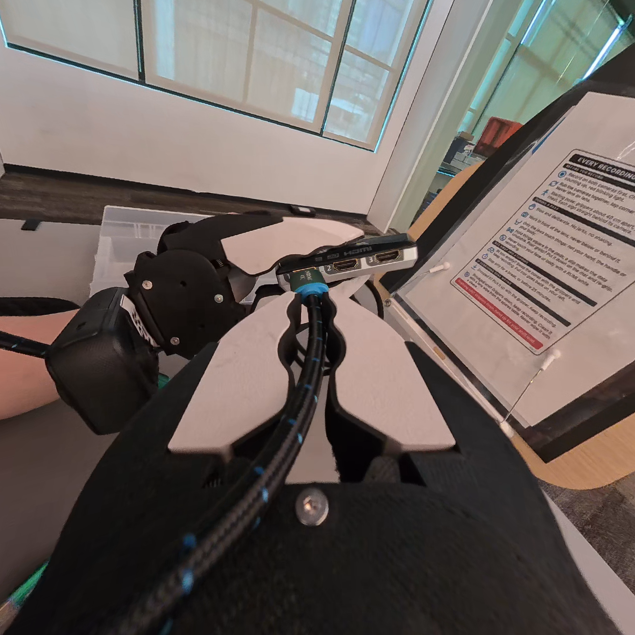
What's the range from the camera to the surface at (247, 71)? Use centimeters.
224.3 cm

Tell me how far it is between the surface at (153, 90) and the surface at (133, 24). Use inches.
13.8 in

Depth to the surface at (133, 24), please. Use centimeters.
182.7 cm

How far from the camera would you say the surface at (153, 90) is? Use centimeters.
203.8 cm

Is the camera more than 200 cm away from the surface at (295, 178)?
yes

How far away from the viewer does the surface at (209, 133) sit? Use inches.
92.6 in

